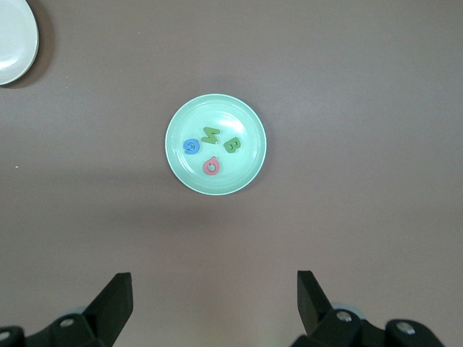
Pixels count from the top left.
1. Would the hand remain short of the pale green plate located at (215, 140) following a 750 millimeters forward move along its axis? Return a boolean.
false
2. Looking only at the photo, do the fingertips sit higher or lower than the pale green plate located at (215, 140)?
lower
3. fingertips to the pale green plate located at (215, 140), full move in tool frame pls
left 20 millimeters / up 81 millimeters / forward 416 millimeters
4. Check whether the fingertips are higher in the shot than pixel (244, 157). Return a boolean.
false
